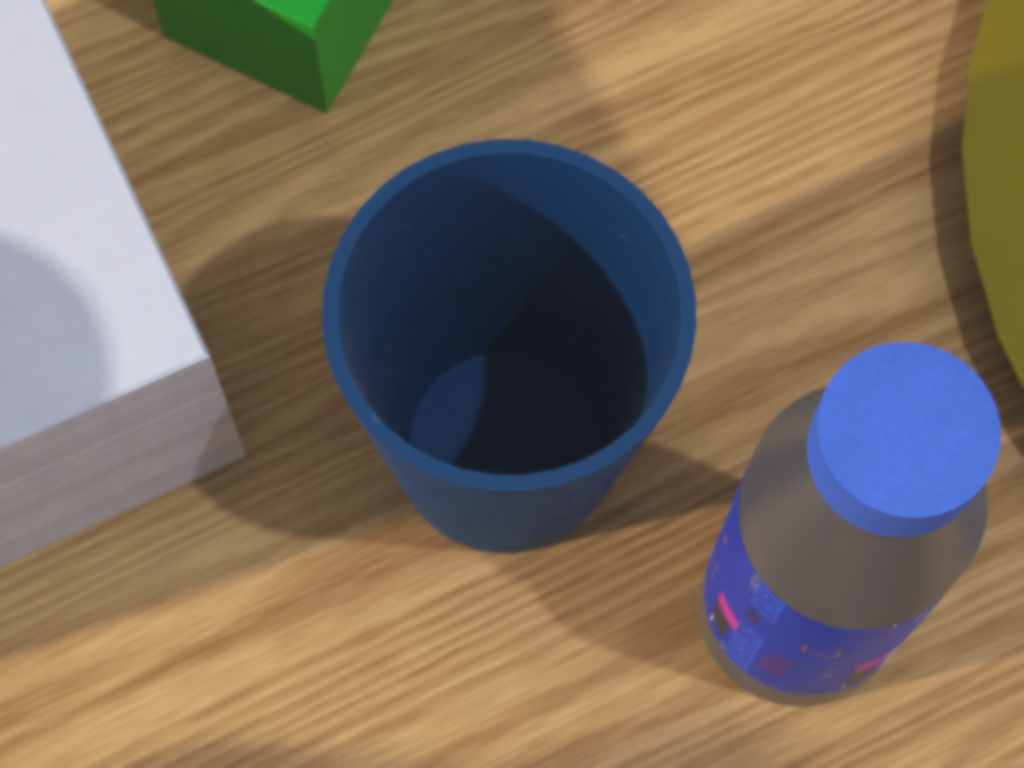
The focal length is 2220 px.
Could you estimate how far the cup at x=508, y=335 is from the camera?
49.8cm
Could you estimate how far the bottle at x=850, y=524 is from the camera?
37.5cm
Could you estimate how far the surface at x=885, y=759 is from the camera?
48.2cm
